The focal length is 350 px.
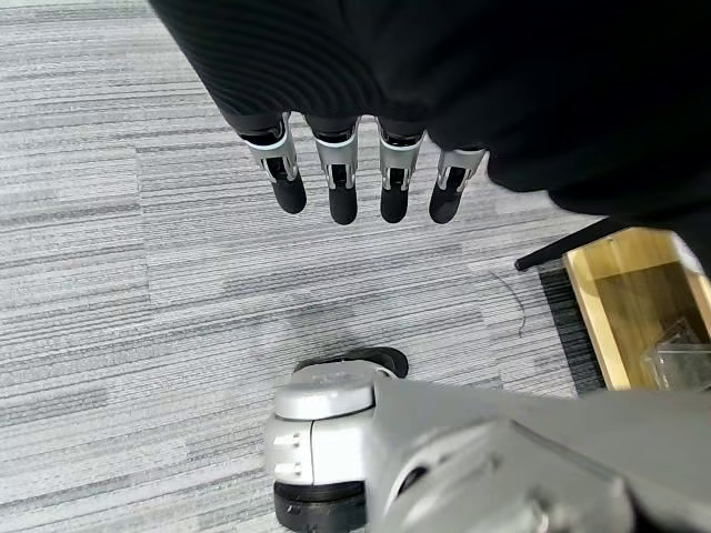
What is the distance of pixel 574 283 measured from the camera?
0.577 m

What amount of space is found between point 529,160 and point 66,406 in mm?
630

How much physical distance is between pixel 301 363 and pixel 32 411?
36.2cm

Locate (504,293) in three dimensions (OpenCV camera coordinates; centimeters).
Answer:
(25.4, 1.3, 62.5)

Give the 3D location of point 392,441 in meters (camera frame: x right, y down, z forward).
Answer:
(0.013, 0.071, 0.159)

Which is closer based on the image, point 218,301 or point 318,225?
point 218,301

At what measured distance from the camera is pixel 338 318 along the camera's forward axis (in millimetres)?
563

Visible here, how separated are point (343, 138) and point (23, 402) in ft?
1.963

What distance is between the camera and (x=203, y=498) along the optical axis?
1.580 feet

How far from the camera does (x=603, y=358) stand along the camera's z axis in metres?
0.544

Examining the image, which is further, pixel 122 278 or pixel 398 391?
pixel 122 278

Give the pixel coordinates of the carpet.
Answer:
(112, 279)

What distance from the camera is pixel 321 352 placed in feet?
1.795

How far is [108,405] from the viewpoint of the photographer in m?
0.486

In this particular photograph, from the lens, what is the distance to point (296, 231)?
585 millimetres

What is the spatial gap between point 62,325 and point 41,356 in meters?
0.048

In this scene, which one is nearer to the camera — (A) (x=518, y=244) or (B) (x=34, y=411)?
(B) (x=34, y=411)

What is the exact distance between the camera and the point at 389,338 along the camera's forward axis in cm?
57.1
